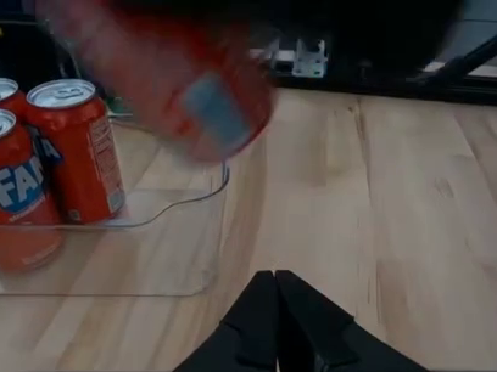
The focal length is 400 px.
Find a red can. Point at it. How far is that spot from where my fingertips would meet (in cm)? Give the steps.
Where the fingertips would meet: at (269, 291), depth ≈ 11.0 cm
Red can: at (68, 114), depth ≈ 30.3 cm
Ahead = object depth − fingertip depth = 30.3 − 11.0 = 19.3 cm
Right of the fingertips ≈ -13.7 cm
Down from the fingertips ≈ -10.2 cm
Total distance = √(ahead² + right² + down²) = √(19.3² + (-13.7)² + (-10.2)²) = 25.8 cm
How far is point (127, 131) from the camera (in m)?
0.53
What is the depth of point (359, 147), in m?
0.51
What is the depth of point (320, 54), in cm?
67.2
